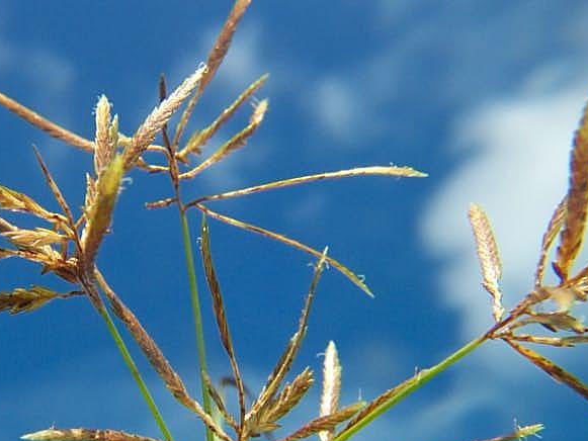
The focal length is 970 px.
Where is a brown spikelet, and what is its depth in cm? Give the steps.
Pixel: (316, 178)
Endpoints: (186, 204), (425, 174)
Apparent span = √((425 − 186)² + (204 − 174)²) = 241 px
Actual span ≈ 1.8 cm
Depth = focal length × actual span / apparent span = 970 × 1.8 / 241 = 7.2 cm
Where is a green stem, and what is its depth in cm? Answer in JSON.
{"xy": [202, 363], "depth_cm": 6.8}
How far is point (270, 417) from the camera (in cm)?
6.0
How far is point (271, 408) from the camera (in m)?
0.060
